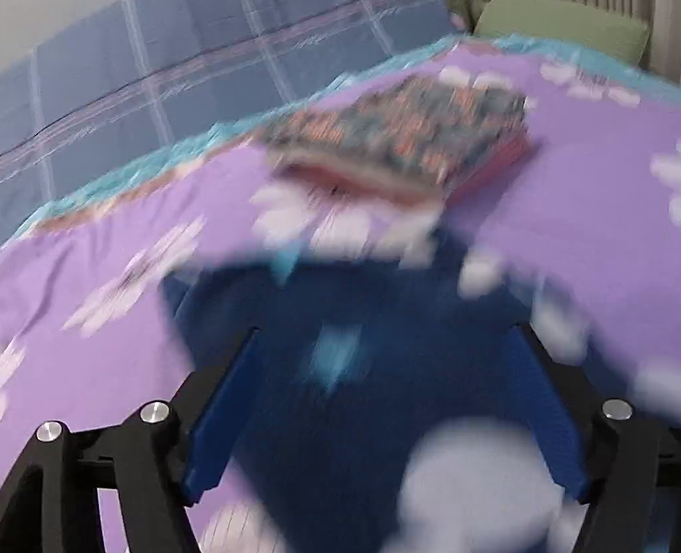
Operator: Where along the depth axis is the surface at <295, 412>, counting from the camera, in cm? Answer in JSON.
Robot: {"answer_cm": 26.6}
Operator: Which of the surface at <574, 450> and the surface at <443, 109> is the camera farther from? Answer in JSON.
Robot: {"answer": "surface at <443, 109>"}
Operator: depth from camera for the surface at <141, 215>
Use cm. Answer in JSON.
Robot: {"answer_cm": 67.7}
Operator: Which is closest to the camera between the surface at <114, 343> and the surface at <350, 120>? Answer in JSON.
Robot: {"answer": "surface at <114, 343>"}
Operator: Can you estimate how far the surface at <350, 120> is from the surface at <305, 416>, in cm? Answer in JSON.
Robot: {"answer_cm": 31.2}
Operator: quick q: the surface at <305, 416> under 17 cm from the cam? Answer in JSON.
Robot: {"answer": false}
